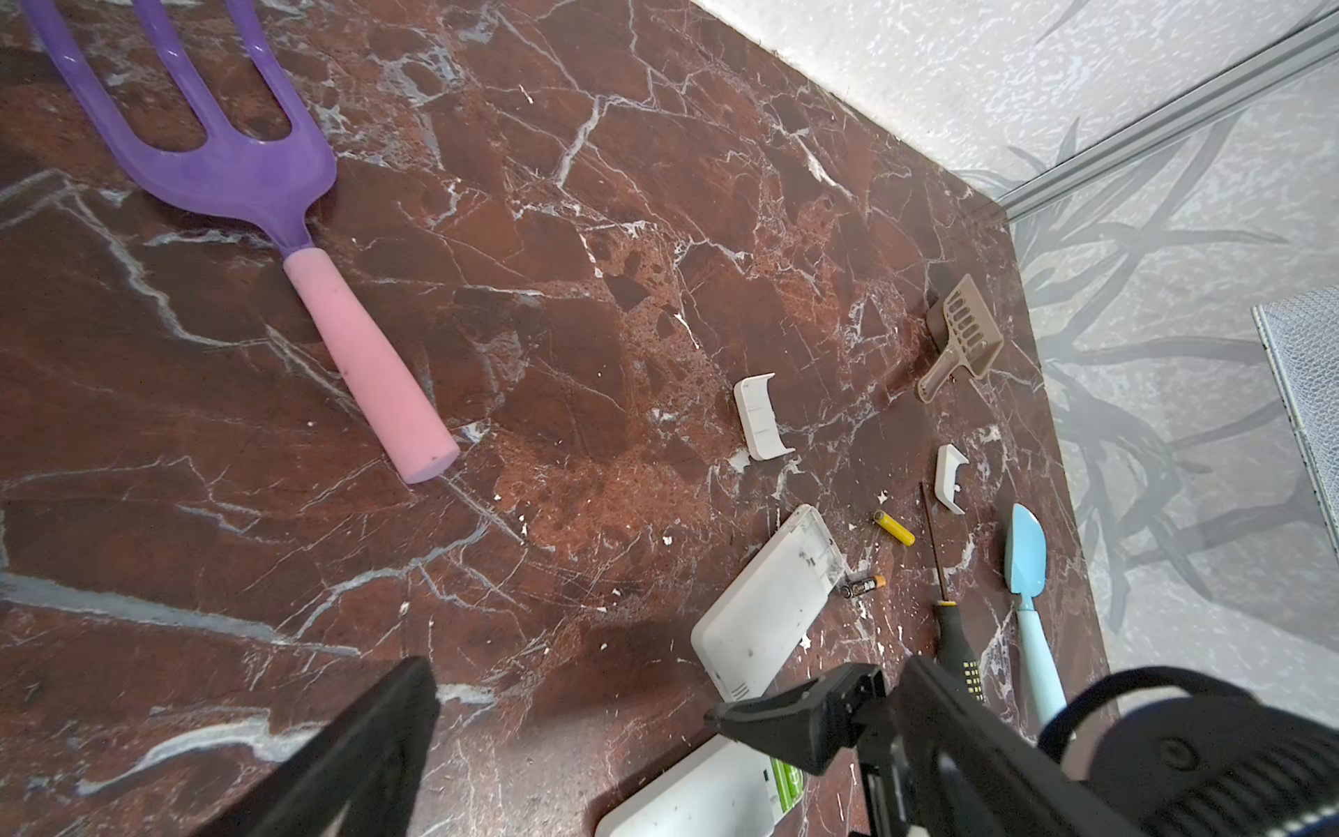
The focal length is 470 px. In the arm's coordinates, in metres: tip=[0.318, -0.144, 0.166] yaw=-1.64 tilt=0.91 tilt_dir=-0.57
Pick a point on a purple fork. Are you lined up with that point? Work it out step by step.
Purple fork: at (239, 166)
Going straight down, the gripper lands at: (485, 623)
Error right in the picture ≈ -0.122 m
Error up in the picture ≈ 0.174 m
Picture right, in the arm's axes = (cos(yaw), sin(yaw)) = (cos(-1.64), sin(-1.64)) = (-0.069, -0.998)
Picture up, in the arm's axes = (-sin(yaw), cos(yaw)) = (0.998, -0.069)
Move = error right × picture right + error up × picture up = -0.122 × (-0.069, -0.998) + 0.174 × (0.998, -0.069) = (0.182, 0.110) m
Goal = tip + move = (0.318, -0.144) + (0.182, 0.110) = (0.500, -0.034) m
Length of the move = √(0.182² + 0.110²) = 0.213 m
Lined up (within 0.02 m)? 0.213 ≥ 0.02, so no
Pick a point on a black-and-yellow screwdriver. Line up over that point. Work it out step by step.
Black-and-yellow screwdriver: at (956, 637)
Going straight down, the gripper lands at: (485, 623)
Error right in the picture ≈ 0.371 m
Error up in the picture ≈ -0.027 m
Picture right, in the arm's axes = (cos(yaw), sin(yaw)) = (cos(-1.64), sin(-1.64)) = (-0.069, -0.998)
Picture up, in the arm's axes = (-sin(yaw), cos(yaw)) = (0.998, -0.069)
Move = error right × picture right + error up × picture up = 0.371 × (-0.069, -0.998) + (-0.027) × (0.998, -0.069) = (-0.053, -0.368) m
Goal = tip + move = (0.318, -0.144) + (-0.053, -0.368) = (0.265, -0.512) m
Length of the move = √((-0.053)² + (-0.368)²) = 0.372 m
Lined up to begin with (within 0.02 m)? 0.372 ≥ 0.02, so no
